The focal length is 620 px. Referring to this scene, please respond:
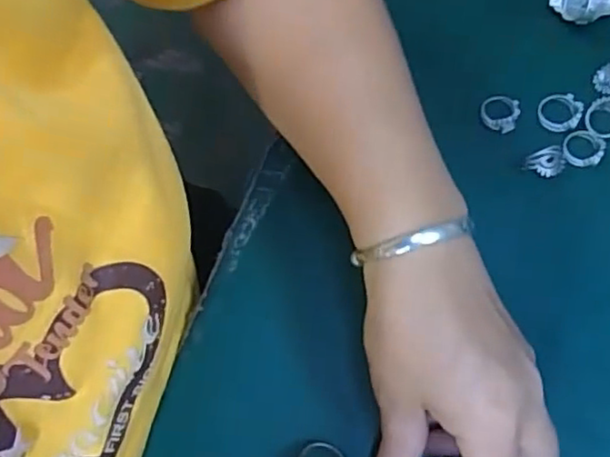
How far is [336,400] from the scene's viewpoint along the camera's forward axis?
311mm

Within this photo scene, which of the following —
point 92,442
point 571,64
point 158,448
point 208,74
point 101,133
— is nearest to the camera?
point 101,133

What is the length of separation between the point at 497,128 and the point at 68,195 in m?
0.241

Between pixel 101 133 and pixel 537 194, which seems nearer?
pixel 101 133

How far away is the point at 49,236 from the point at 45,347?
0.122ft

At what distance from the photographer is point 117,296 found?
211 mm

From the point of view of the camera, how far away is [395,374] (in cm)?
24.2

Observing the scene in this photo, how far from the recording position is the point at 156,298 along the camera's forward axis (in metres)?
0.227

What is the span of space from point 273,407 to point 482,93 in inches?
8.32

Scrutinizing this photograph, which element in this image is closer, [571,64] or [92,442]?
[92,442]

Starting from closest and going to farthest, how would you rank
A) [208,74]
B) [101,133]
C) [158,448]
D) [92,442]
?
[101,133] → [92,442] → [158,448] → [208,74]

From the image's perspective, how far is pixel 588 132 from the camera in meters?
0.338

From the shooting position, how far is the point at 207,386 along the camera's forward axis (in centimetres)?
32.4

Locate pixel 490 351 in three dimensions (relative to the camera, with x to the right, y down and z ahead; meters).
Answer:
(0.073, 0.048, 0.235)

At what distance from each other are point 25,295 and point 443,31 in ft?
0.938

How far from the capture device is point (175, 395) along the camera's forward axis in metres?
0.323

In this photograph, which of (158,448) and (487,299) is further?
(158,448)

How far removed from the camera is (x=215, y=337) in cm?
32.7

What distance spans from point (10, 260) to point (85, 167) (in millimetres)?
34

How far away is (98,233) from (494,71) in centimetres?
25.5

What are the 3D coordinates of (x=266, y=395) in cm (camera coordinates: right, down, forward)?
(-1.9, 8.8, 32.1)

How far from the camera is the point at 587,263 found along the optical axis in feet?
1.044

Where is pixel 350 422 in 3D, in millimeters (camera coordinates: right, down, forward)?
(23, 99, 307)
